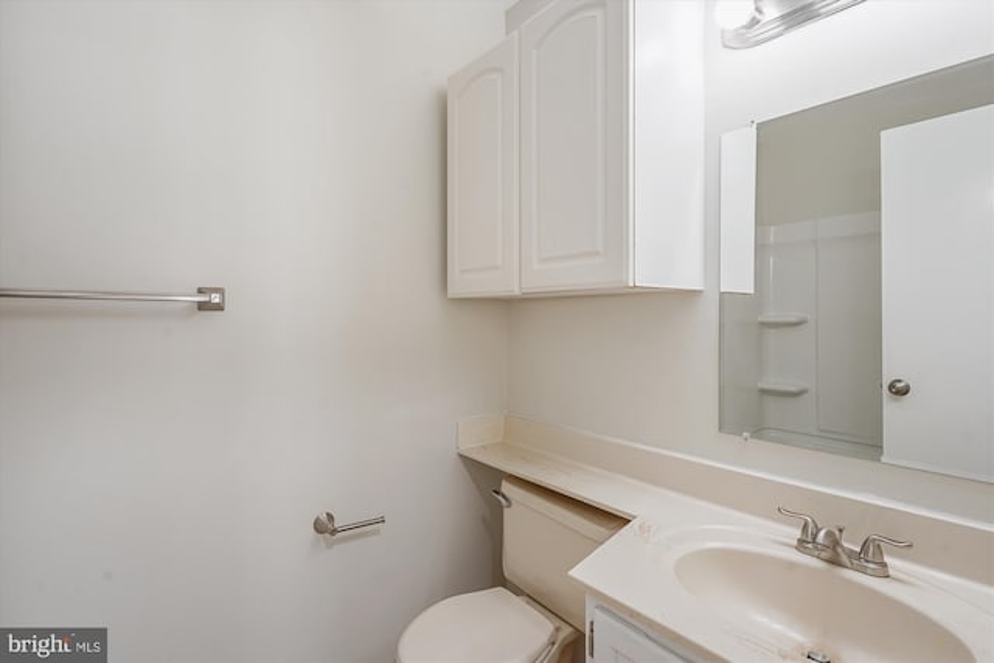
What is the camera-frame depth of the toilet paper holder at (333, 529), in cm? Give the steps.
Edges: (313, 520), (383, 524)
Actual span parallel to the image plane ≈ 21.2 cm
Span in the image = sqrt((383 - 313)^2 + (524 - 520)^2) = 70 px
Focal length ≈ 470 px
Depth = focal length * actual span / span in the image = 470 * 21.2 / 70 = 142.3 cm
